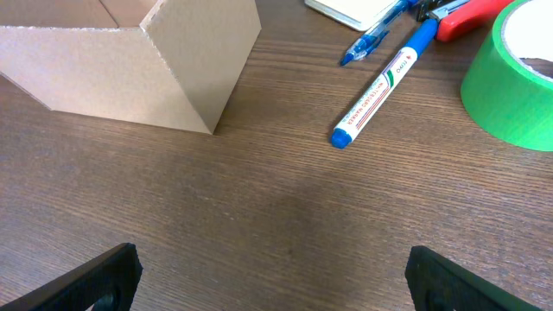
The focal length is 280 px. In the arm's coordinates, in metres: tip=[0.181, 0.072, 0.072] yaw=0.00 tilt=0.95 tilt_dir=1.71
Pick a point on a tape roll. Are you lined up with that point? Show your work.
Tape roll: at (505, 90)
Spot straight below the gripper: (301, 281)
Gap right in the picture ≈ 0.129 m
Gap up in the picture ≈ 0.098 m
Picture right, in the arm's axes = (cos(yaw), sin(yaw)) = (cos(0.00), sin(0.00)) = (1.000, 0.000)
Picture up, in the arm's axes = (-sin(yaw), cos(yaw)) = (0.000, 1.000)
Move = gap right × picture right + gap up × picture up = 0.129 × (1.000, 0.000) + 0.098 × (0.000, 1.000) = (0.129, 0.098) m
New position = tip + move = (0.181, 0.072) + (0.129, 0.098) = (0.310, 0.170) m
Distance to move = √(0.129² + 0.098²) = 0.162 m
Lined up (within 0.02 m)? 0.162 ≥ 0.02, so no
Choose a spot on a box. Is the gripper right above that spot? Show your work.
Box: at (135, 60)
Spot straight below the gripper: (301, 281)
Gap right in the picture ≈ -0.089 m
Gap up in the picture ≈ 0.118 m
Picture right, in the arm's axes = (cos(yaw), sin(yaw)) = (cos(0.00), sin(0.00)) = (1.000, 0.000)
Picture up, in the arm's axes = (-sin(yaw), cos(yaw)) = (0.000, 1.000)
Move = gap right × picture right + gap up × picture up = -0.089 × (1.000, 0.000) + 0.118 × (0.000, 1.000) = (-0.089, 0.118) m
New position = tip + move = (0.181, 0.072) + (-0.089, 0.118) = (0.092, 0.190) m
Distance to move = √((-0.089)² + 0.118²) = 0.148 m
Lined up (within 0.02 m)? 0.148 ≥ 0.02, so no
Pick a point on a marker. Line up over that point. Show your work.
Marker: at (348, 129)
Spot straight below the gripper: (301, 281)
Gap right in the picture ≈ 0.038 m
Gap up in the picture ≈ 0.095 m
Picture right, in the arm's axes = (cos(yaw), sin(yaw)) = (cos(0.00), sin(0.00)) = (1.000, 0.000)
Picture up, in the arm's axes = (-sin(yaw), cos(yaw)) = (0.000, 1.000)
Move = gap right × picture right + gap up × picture up = 0.038 × (1.000, 0.000) + 0.095 × (0.000, 1.000) = (0.038, 0.095) m
New position = tip + move = (0.181, 0.072) + (0.038, 0.095) = (0.219, 0.167) m
Distance to move = √(0.038² + 0.095²) = 0.102 m
Lined up already (within 0.02 m)? 0.102 ≥ 0.02, so no
